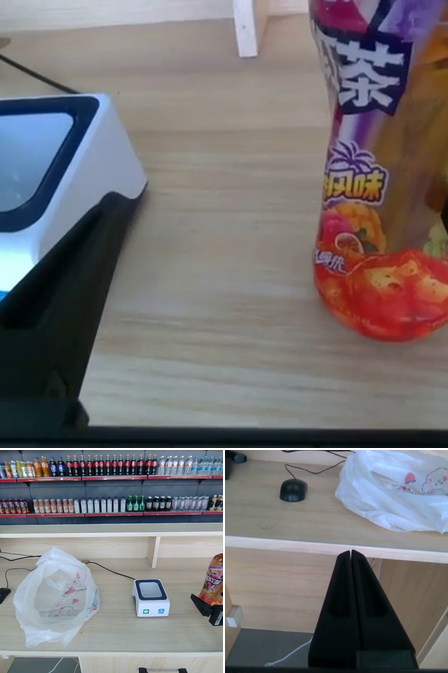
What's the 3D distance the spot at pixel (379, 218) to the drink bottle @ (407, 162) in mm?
24

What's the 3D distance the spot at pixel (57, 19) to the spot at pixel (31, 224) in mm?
382

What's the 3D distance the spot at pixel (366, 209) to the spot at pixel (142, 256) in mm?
126

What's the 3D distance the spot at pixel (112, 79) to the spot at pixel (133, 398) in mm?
277

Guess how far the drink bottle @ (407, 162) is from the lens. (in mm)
112

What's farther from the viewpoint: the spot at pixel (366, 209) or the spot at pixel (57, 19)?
spot at pixel (57, 19)

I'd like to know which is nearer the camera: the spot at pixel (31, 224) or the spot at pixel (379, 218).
spot at pixel (379, 218)

